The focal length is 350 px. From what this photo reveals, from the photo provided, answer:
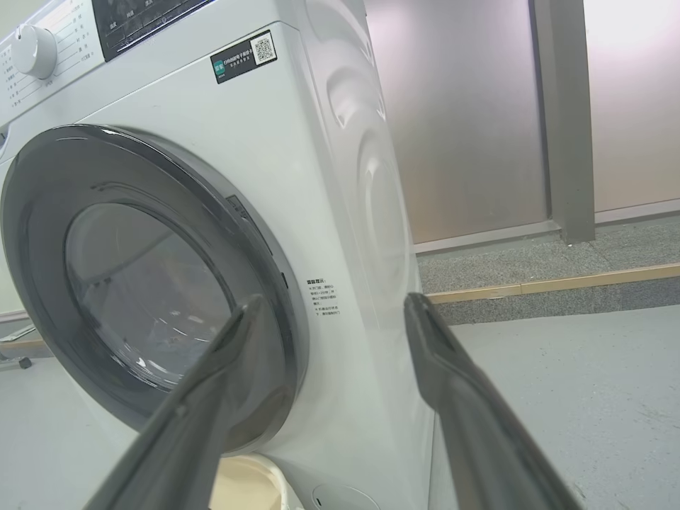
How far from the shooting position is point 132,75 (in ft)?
1.210

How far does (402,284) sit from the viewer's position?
0.624m

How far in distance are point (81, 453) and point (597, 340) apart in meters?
1.449

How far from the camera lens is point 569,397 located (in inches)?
28.56

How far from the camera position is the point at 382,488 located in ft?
1.600

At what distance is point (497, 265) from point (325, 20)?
917mm

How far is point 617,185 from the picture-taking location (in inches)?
42.85

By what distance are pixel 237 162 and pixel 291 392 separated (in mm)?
267

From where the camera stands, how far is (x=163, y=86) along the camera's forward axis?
1.182 feet

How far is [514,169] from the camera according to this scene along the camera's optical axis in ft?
3.730

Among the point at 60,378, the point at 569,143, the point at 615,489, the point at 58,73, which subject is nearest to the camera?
the point at 58,73

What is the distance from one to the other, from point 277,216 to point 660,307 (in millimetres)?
1064

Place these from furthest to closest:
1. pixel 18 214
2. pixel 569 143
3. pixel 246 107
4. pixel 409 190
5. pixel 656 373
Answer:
pixel 409 190, pixel 569 143, pixel 656 373, pixel 18 214, pixel 246 107

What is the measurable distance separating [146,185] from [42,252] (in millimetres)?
259

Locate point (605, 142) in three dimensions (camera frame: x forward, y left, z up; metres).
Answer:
(1.054, -0.813, 0.347)

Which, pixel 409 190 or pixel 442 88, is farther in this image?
pixel 409 190

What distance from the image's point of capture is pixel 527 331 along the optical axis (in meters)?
0.954

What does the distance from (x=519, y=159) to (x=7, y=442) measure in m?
1.966

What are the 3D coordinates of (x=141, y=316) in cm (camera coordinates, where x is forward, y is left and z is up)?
(57.1, 33.2, -10.3)

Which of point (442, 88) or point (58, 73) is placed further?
point (442, 88)

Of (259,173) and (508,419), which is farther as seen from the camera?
(259,173)

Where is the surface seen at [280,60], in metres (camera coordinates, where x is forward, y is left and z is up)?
(0.318, 0.056, 0.180)

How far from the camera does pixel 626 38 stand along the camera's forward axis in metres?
0.942
